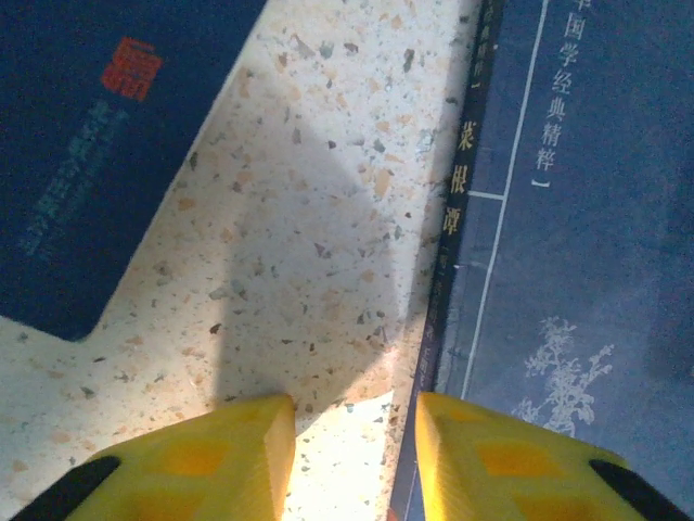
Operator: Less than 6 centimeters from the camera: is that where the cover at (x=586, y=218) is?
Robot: No.
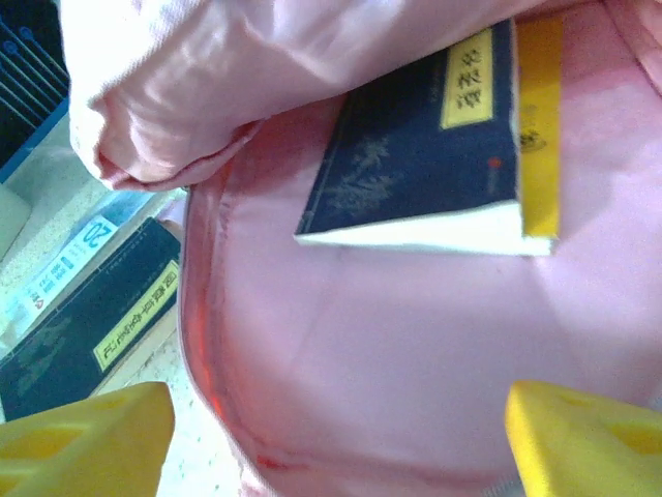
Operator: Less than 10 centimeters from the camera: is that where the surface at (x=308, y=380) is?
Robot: No.
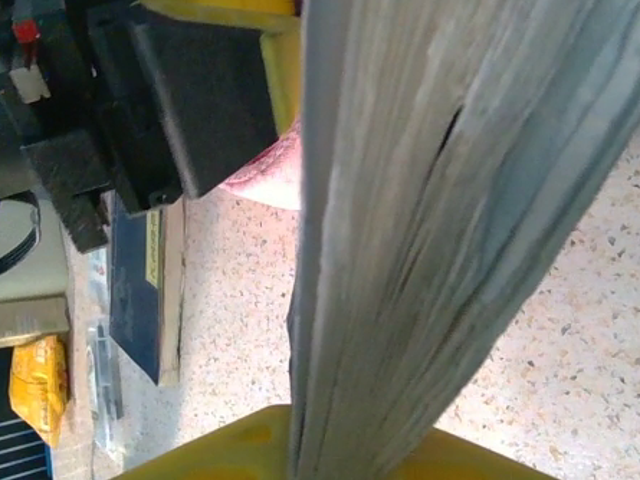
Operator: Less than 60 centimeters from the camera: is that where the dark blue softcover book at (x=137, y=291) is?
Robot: Yes.
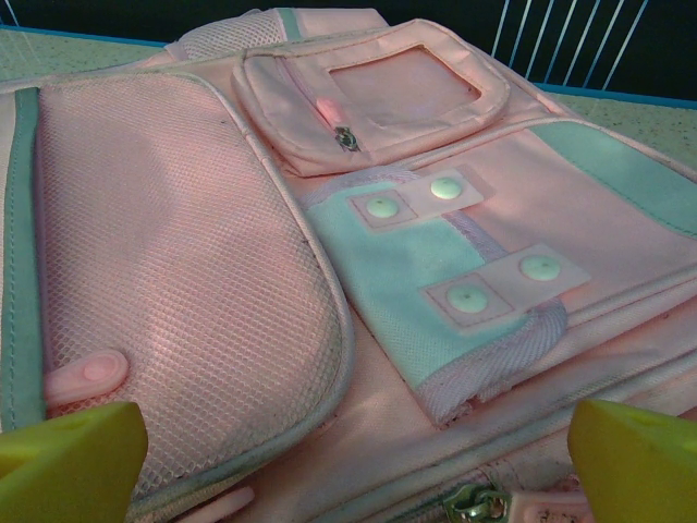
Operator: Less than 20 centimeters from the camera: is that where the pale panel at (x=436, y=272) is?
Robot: Yes.
